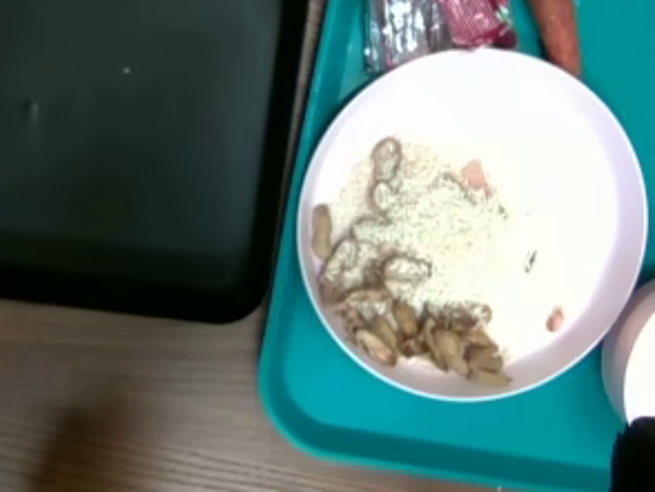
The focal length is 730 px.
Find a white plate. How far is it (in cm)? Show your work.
Position in the image: (484, 101)
Edge pixels: (297, 224), (644, 224)
Size in pixels = 644 - 297 = 347 px
Physical size ≈ 18.6 cm
Depth = focal length × physical size / size in pixels = 730 × 18.6 / 347 = 39.1 cm
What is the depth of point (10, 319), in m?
0.388
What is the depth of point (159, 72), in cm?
38.0
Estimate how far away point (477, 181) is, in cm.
38.9
